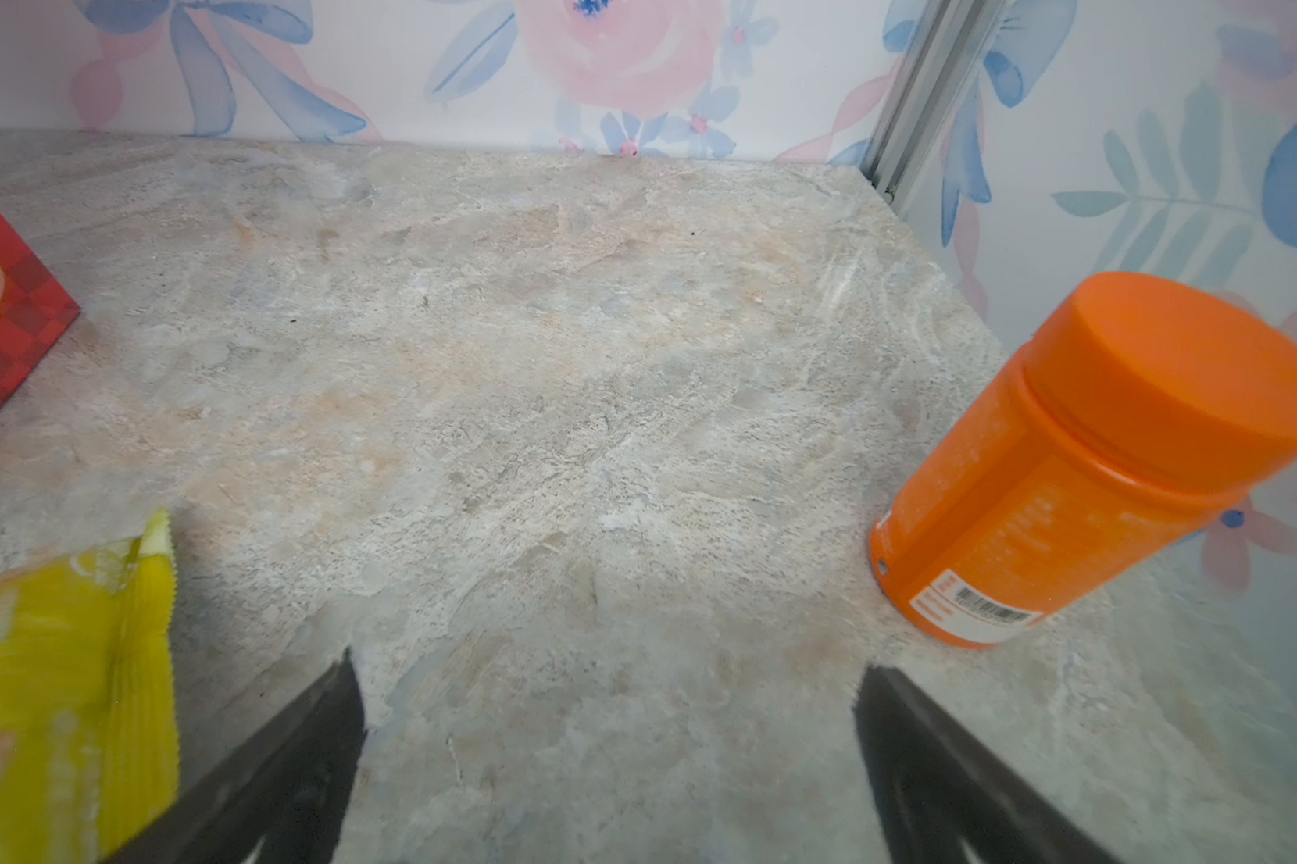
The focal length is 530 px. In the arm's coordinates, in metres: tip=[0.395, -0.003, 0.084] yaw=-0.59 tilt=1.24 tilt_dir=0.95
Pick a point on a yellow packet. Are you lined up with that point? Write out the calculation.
Yellow packet: pixel (25, 698)
Where the gripper would land, going straight down: (585, 785)
Offset right in the image: about -0.118 m
Offset up in the image: about 0.006 m
Image right, in the arm's axes = (cos(yaw), sin(yaw)) = (cos(-0.59), sin(-0.59)) = (0.831, -0.556)
Image up, in the arm's axes = (-sin(yaw), cos(yaw)) = (0.556, 0.831)
Move = offset right * image right + offset up * image up = -0.118 * (0.831, -0.556) + 0.006 * (0.556, 0.831) = (-0.095, 0.071) m
Goal = tip + move = (0.395, -0.003) + (-0.095, 0.071) = (0.300, 0.068) m
Distance to move = sqrt((-0.095)^2 + 0.071^2) = 0.119 m
Lined up (within 0.02 m)? 0.119 >= 0.02, so no
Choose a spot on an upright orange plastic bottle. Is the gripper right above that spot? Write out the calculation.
Upright orange plastic bottle: pixel (1080, 478)
Where the gripper would land, going straight down: (585, 785)
Offset right in the image: about 0.109 m
Offset up in the image: about 0.042 m
Image right, in the arm's axes = (cos(yaw), sin(yaw)) = (cos(-0.59), sin(-0.59)) = (0.831, -0.556)
Image up, in the arm's axes = (-sin(yaw), cos(yaw)) = (0.556, 0.831)
Move = offset right * image right + offset up * image up = 0.109 * (0.831, -0.556) + 0.042 * (0.556, 0.831) = (0.114, -0.026) m
Goal = tip + move = (0.395, -0.003) + (0.114, -0.026) = (0.509, -0.029) m
Distance to move = sqrt(0.114^2 + (-0.026)^2) = 0.117 m
Lined up (within 0.02 m)? 0.117 >= 0.02, so no
